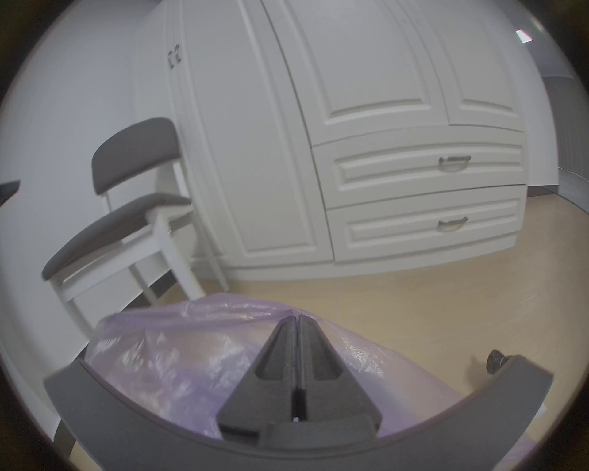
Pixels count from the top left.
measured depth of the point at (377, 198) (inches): 16.2
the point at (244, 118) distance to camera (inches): 15.8
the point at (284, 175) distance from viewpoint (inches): 17.9
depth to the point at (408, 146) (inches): 12.9
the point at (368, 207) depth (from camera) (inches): 16.9
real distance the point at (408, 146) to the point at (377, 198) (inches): 6.5
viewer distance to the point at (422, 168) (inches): 13.3
